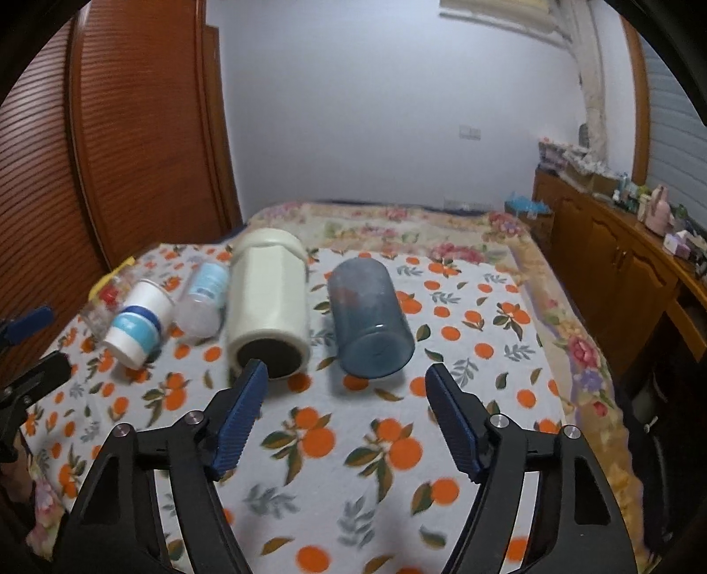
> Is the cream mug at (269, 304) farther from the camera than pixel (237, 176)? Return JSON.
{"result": false}
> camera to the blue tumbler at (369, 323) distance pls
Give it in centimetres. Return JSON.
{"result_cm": 20.1}
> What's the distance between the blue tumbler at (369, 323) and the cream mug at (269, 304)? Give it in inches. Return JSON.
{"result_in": 3.1}
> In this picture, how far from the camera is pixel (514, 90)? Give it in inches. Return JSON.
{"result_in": 52.1}
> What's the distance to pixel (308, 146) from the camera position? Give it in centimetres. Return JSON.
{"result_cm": 195.7}
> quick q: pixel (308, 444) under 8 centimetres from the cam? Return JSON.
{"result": false}
